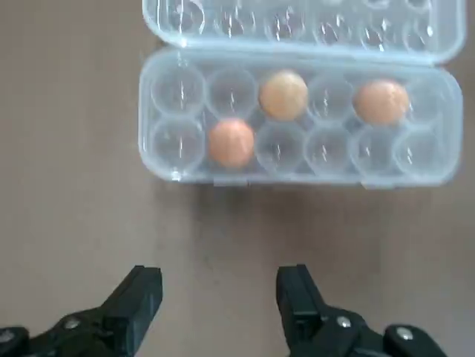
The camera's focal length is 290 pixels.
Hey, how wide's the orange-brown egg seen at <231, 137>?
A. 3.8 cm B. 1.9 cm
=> A
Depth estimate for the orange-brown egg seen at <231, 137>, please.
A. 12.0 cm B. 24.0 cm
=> B
